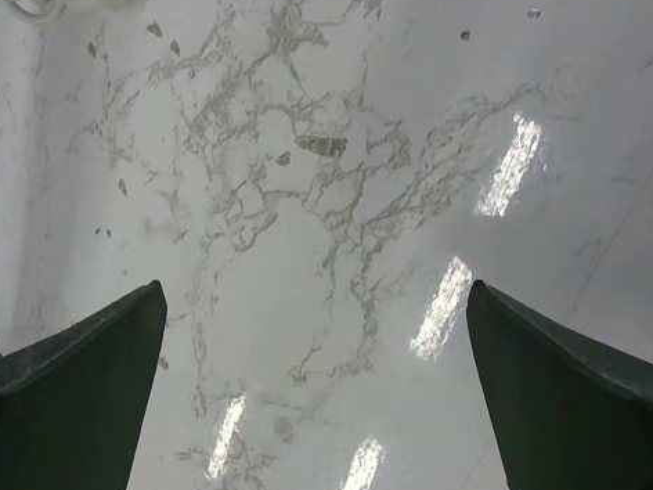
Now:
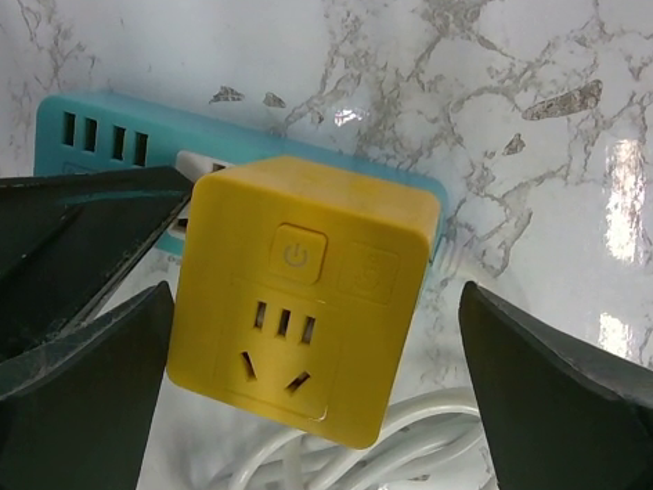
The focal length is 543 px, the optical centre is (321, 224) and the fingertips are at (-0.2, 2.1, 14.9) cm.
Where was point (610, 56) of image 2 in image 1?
[359, 124]
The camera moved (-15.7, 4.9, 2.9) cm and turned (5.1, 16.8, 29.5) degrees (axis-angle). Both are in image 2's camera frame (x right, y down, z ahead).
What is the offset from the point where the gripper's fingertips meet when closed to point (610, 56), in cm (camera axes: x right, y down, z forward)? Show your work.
In image 1: (359, 124)
Lens distortion: small
With the camera's turn undone = (359, 124) rotated by (-5.1, -16.8, -29.5) degrees = (161, 204)
Shift in x = 161 − 610 = -449 px
Pixels from centre = 161 − 321 = -160 px
Depth = (focal length × move right − pixels from centre × move ahead) / shift = (543 × (-15.7) − (-160) × 2.9) / (-449) = (-8525.1 − (-464)) / (-449) = -8061.1 / (-449) = 18.0 cm
Right of the camera = (x − centre x) × depth / focal length = (610 − 321) × 18.0 / 543 = 9.6 cm
Down from the camera = (y − centre y) × depth / focal length = (56 − 224) × 18.0 / 543 = -5.6 cm
Offset = (right, down, depth) − fingertips = (9.6, -5.6, 18.0) − (-0.2, 2.1, 14.9) = (9.8, -7.7, 3.1) cm
If I closed now, would that point be between the fingertips? no
